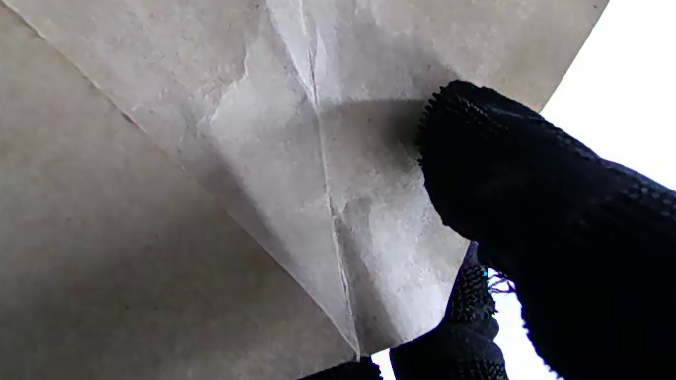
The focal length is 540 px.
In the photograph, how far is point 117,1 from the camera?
0.290 ft

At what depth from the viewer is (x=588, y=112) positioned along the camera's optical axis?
0.62 metres

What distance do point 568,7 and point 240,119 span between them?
0.258 ft

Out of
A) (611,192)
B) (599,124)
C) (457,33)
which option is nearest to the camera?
(611,192)

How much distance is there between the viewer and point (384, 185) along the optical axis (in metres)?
0.11

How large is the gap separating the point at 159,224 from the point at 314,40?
44 mm

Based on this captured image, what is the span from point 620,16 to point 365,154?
70.8cm

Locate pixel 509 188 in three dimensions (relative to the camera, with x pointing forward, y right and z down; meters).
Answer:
(0.081, 0.025, 0.000)

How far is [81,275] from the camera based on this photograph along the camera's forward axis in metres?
0.09

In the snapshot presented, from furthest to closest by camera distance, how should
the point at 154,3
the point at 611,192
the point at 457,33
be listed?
the point at 457,33, the point at 154,3, the point at 611,192

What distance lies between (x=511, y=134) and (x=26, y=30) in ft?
0.26

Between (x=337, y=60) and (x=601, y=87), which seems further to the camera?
(x=601, y=87)

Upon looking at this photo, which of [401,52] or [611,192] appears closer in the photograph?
[611,192]

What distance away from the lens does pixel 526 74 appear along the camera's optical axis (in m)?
0.12

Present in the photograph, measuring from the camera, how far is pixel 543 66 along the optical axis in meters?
0.12

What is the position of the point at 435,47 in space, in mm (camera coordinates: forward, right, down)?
(111, 20, -30)

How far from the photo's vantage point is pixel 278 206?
100 mm

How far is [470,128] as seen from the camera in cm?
9.2

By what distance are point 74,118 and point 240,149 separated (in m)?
0.03

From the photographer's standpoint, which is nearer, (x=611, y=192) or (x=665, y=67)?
(x=611, y=192)

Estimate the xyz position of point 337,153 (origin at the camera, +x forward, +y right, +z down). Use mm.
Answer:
(103, 0, -7)

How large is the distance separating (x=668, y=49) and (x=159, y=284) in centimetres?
78.3

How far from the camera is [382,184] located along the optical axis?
10.7 centimetres
